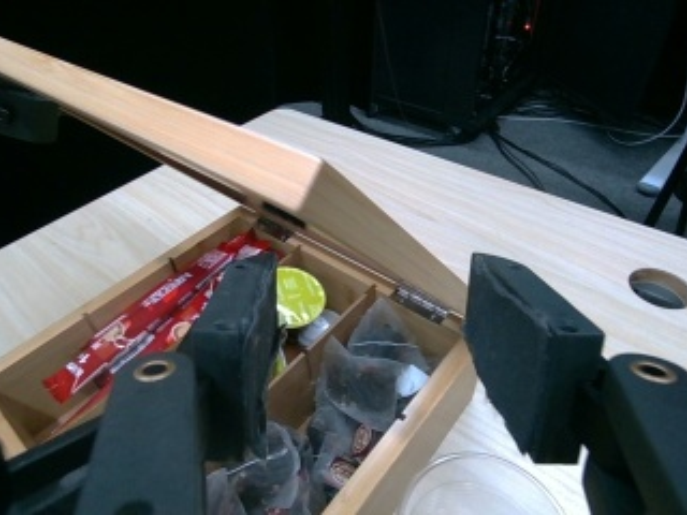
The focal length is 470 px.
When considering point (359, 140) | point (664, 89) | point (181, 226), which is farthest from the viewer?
point (664, 89)

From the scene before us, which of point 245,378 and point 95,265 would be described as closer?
point 245,378

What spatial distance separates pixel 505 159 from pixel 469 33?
1.561 ft

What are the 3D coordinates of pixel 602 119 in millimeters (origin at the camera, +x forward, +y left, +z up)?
(1967, -1082, 580)

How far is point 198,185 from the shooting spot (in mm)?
561

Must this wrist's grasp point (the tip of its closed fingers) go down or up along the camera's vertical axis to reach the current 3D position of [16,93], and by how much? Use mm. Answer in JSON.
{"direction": "up", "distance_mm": 85}

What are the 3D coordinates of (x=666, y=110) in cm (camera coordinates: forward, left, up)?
(186.5, -127.9, 58.3)

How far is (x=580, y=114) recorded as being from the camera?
79.85 inches

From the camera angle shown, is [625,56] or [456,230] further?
[625,56]

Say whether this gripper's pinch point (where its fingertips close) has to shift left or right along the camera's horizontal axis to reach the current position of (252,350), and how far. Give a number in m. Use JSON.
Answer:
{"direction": "left", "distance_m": 0.020}

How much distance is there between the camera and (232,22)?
1.363 metres

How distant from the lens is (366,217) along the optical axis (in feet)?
0.363

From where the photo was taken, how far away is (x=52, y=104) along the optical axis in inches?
8.66

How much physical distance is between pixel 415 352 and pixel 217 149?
0.221 m

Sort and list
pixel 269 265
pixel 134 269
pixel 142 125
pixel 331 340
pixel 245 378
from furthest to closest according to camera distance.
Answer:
pixel 134 269 > pixel 331 340 > pixel 142 125 > pixel 269 265 > pixel 245 378

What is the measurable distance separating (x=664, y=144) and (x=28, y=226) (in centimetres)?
213.6

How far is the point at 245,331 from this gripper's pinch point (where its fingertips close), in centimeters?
4.8

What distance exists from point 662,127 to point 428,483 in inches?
85.41

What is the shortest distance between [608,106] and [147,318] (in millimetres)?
1880

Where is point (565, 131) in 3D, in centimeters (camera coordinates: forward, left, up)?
(193.9, -91.6, 51.8)

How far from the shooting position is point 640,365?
66 millimetres

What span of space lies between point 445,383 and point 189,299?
174mm

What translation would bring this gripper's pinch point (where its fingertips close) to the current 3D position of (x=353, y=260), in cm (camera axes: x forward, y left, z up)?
(22.0, -0.1, 0.4)

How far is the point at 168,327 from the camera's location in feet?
0.988

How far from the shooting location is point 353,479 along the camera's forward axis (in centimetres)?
22.3

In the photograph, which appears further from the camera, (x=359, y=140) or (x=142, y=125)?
(x=359, y=140)

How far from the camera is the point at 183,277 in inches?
12.77
